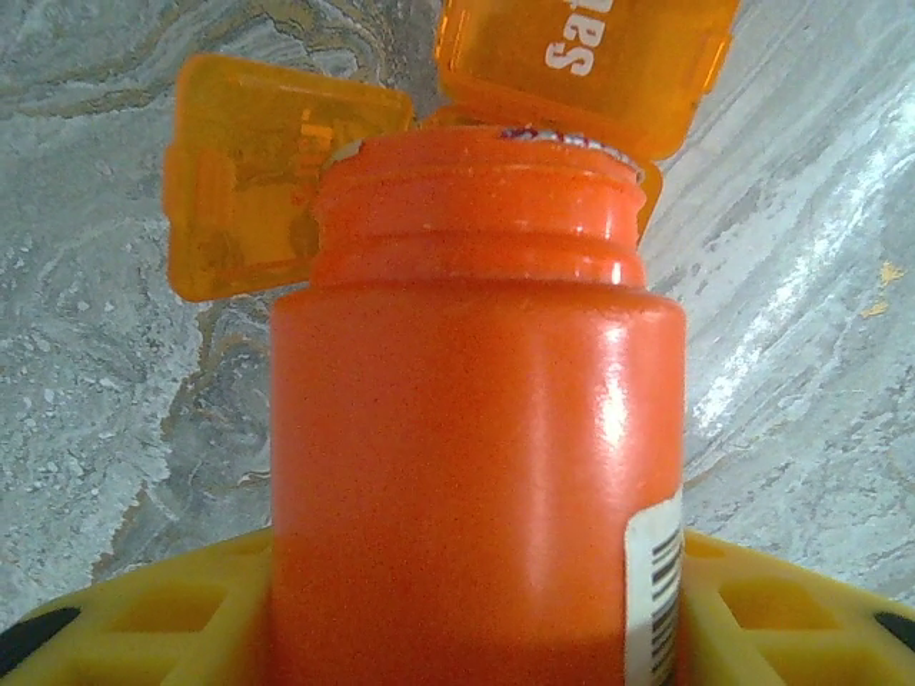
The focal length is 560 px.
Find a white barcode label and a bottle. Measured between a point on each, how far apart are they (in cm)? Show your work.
White barcode label: pixel (655, 528), depth ≈ 5.7 cm
Bottle: pixel (478, 408), depth ≈ 5.0 cm
Offset across the image ≈ 2.2 cm
Depth offset = 5.7 - 5.0 = 0.7 cm
Distance = sqrt(offset across the image^2 + depth offset^2) = sqrt(2.2^2 + 0.7^2) = 2.3 cm
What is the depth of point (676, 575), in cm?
6.1
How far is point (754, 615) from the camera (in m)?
0.064
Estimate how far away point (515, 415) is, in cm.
5.0
